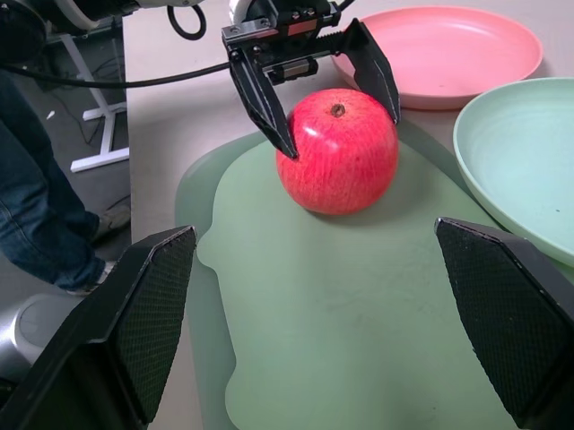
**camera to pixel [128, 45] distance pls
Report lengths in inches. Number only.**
19.0

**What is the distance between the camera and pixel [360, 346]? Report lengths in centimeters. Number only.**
18.0

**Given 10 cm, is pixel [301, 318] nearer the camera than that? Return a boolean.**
False

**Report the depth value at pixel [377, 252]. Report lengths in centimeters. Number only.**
21.4

